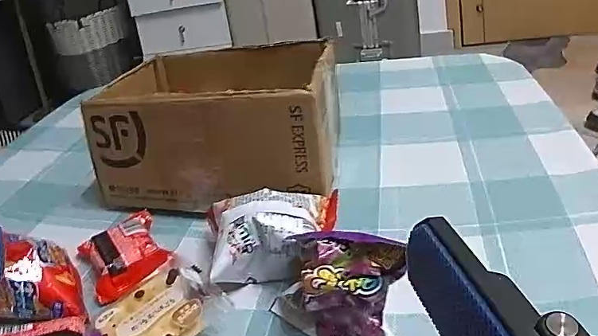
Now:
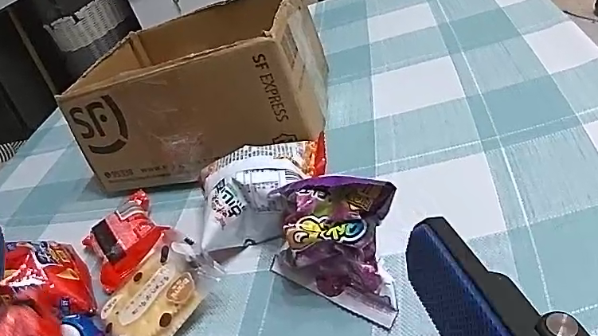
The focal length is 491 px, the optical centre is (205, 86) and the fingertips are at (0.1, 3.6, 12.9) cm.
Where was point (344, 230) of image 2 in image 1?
[361, 284]
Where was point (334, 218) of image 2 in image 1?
[352, 271]
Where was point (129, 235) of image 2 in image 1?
[133, 251]
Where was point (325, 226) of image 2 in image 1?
[342, 277]
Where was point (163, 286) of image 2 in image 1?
[168, 307]
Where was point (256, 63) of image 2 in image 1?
[291, 113]
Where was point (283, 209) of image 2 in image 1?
[294, 255]
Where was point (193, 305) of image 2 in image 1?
[194, 331]
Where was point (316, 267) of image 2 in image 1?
[321, 313]
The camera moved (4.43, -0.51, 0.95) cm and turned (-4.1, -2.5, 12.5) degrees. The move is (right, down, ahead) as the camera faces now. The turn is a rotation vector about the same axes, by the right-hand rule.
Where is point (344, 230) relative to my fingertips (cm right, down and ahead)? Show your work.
Same point in image 1: (361, 284)
Lens distortion: too large to triangulate
Depth ~ 23.6 cm
Right of the camera ~ 7.1 cm
Down from the camera ~ 7.4 cm
From the fingertips = (right, down, depth) - fingertips = (7.1, 7.4, 23.6) - (0.1, 3.6, 12.9) = (7.0, 3.8, 10.7) cm
Between the fingers? no
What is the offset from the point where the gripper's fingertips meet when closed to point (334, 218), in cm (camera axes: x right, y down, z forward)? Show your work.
Same point in image 1: (352, 271)
Lens distortion: too large to triangulate
Depth ~ 24.4 cm
Right of the camera ~ 6.7 cm
Down from the camera ~ 6.9 cm
From the fingertips = (right, down, depth) - fingertips = (6.7, 6.9, 24.4) - (0.1, 3.6, 12.9) = (6.6, 3.3, 11.5) cm
Between the fingers? no
